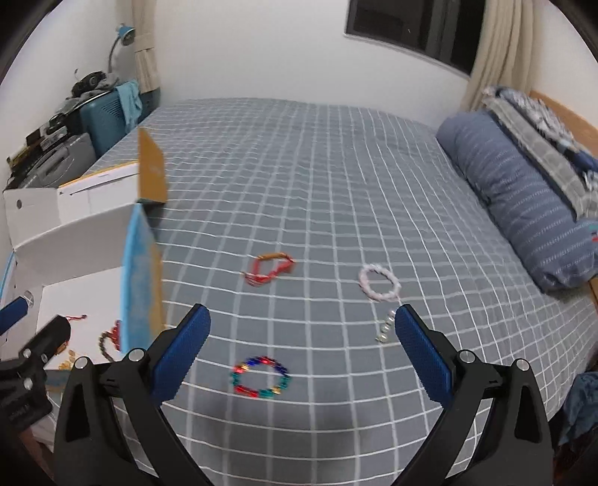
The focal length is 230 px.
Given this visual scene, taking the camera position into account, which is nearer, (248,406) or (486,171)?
(248,406)

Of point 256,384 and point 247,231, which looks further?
point 247,231

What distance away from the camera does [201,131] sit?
0.75m

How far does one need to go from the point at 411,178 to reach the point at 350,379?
2.038 feet

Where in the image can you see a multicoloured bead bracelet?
(262, 376)

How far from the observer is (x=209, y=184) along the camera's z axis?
20.17 inches

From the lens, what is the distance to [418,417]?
0.666ft

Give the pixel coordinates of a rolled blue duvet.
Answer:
(516, 194)

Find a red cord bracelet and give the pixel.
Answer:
(270, 268)

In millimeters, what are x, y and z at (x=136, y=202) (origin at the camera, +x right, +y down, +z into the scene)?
(-236, -57, 257)

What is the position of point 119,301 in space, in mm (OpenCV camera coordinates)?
(-290, 92, 265)

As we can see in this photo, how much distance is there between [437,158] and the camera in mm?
799

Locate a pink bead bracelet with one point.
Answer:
(379, 287)

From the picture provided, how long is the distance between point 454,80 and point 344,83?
601 mm

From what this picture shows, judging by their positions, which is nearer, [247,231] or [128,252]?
[128,252]

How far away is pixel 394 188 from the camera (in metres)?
0.60

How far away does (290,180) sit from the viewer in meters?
0.55

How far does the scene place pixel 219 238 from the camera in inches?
15.16

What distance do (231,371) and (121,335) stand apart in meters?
0.14

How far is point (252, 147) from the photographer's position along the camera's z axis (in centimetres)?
67.7

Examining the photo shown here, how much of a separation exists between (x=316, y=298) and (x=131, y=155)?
0.81 meters
